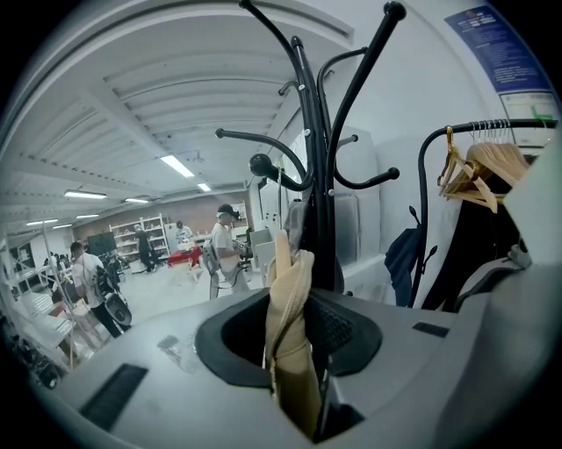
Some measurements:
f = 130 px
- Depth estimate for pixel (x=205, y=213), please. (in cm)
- Depth: 375.1 cm.
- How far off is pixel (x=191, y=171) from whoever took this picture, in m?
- 2.205 m, roughly.
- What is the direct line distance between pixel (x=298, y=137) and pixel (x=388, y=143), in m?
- I'd say 0.502 m.
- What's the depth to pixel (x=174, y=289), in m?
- That's 2.379 m.
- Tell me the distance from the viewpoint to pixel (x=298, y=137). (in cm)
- It's roughly 60.3 cm from the lens.
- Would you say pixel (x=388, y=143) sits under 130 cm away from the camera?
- yes
